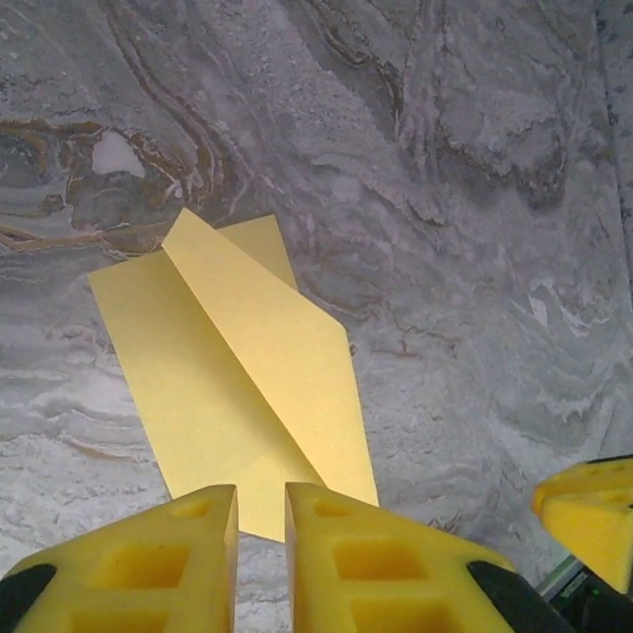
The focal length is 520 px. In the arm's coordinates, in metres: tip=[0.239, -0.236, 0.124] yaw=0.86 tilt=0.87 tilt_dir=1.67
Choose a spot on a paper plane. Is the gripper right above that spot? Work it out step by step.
Paper plane: pixel (235, 376)
Going straight down, the gripper lands at: (58, 454)
Offset right in the picture ~ 0.073 m
Offset up in the picture ~ 0.029 m
Picture right, in the arm's axes = (cos(yaw), sin(yaw)) = (cos(0.86), sin(0.86)) = (0.652, 0.758)
Picture up, in the arm's axes = (-sin(yaw), cos(yaw)) = (-0.758, 0.652)
Move = offset right * picture right + offset up * picture up = 0.073 * (0.652, 0.758) + 0.029 * (-0.758, 0.652) = (0.026, 0.074) m
Target = tip + move = (0.239, -0.236) + (0.026, 0.074) = (0.265, -0.162) m
Length of the move = sqrt(0.026**2 + 0.074**2) = 0.078 m
Lined up (within 0.02 m)? 0.078 >= 0.02, so no
